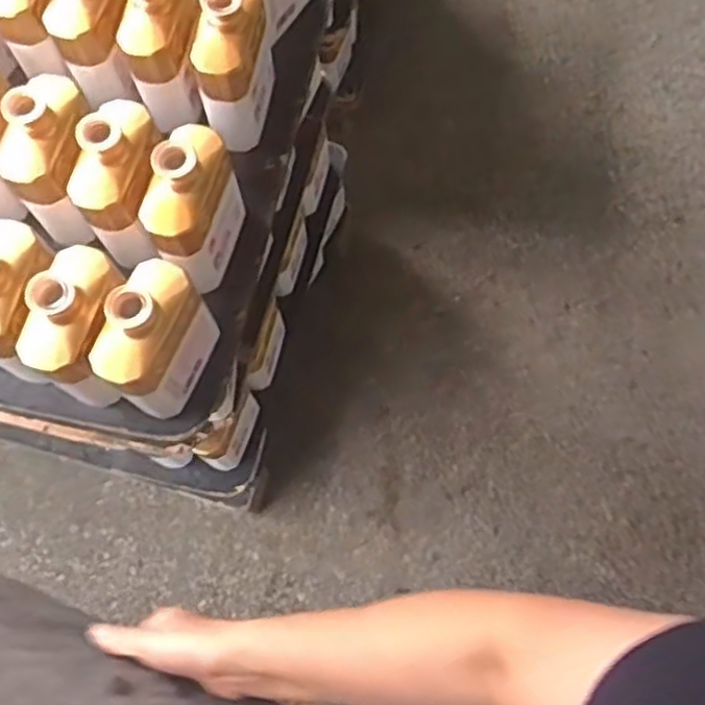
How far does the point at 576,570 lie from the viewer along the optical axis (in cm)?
133.1

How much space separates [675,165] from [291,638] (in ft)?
5.15

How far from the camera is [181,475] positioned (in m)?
1.12

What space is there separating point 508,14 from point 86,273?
165.1 cm

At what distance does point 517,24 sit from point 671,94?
430mm

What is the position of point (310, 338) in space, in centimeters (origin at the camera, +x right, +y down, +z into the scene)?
(-8.4, -2.8, 146.8)

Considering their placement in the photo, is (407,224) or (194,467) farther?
(407,224)

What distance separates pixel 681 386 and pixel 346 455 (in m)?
0.66

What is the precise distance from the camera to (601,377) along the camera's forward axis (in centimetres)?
146.9

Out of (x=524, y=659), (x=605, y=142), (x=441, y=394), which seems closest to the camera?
(x=524, y=659)

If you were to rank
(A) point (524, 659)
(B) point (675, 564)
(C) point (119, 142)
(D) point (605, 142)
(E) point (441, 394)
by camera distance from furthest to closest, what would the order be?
(D) point (605, 142)
(E) point (441, 394)
(B) point (675, 564)
(C) point (119, 142)
(A) point (524, 659)

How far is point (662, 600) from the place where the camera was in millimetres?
1284

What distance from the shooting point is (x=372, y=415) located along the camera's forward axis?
145.2 cm

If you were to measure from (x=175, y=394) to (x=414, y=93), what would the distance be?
1.21 metres

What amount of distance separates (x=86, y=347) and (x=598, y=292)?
3.956 ft

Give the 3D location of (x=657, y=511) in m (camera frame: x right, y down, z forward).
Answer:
(0.557, 0.290, 1.353)

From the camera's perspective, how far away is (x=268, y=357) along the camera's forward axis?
3.616 ft

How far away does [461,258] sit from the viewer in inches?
62.56

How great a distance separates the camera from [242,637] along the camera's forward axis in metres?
0.51

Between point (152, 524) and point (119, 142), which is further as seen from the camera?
point (152, 524)

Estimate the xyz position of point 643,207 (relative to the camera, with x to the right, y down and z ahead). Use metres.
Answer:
(0.655, -0.327, 1.664)

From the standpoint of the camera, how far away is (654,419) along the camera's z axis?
142.1cm

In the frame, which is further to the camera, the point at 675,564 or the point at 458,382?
the point at 458,382
